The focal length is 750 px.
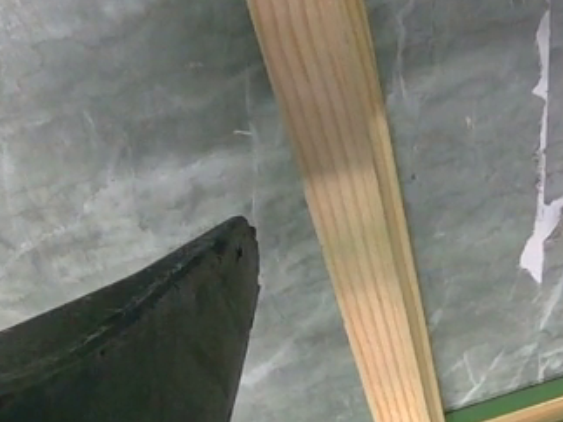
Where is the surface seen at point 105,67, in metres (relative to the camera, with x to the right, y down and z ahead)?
(-0.033, -0.028, 0.156)

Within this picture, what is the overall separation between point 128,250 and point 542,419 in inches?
5.76

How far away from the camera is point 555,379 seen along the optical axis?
0.24 meters

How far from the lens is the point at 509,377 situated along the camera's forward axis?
239 mm

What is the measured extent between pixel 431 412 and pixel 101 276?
4.06 inches

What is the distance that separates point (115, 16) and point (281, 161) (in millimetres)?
47

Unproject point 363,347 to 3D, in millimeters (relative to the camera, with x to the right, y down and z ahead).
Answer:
(21, 35, 196)

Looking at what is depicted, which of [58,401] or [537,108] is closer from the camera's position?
[58,401]

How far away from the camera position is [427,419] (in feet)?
0.72

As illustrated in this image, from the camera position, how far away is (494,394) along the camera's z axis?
244mm

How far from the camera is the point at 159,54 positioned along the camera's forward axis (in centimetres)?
15.6

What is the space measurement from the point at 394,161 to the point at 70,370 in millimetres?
107

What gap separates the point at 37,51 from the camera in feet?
0.50

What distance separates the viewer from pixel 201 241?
13.4 cm

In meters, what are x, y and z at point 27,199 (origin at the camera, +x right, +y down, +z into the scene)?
(-0.052, -0.003, 0.175)

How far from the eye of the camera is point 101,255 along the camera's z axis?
18.7 cm

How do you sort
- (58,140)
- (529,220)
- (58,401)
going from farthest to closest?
(529,220)
(58,140)
(58,401)

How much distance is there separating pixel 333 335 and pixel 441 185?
0.185ft

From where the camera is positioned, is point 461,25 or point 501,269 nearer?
point 461,25

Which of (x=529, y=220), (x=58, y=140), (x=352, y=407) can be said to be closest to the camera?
(x=58, y=140)

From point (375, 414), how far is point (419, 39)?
0.11 m

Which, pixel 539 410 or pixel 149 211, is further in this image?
pixel 539 410

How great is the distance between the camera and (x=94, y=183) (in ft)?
0.57
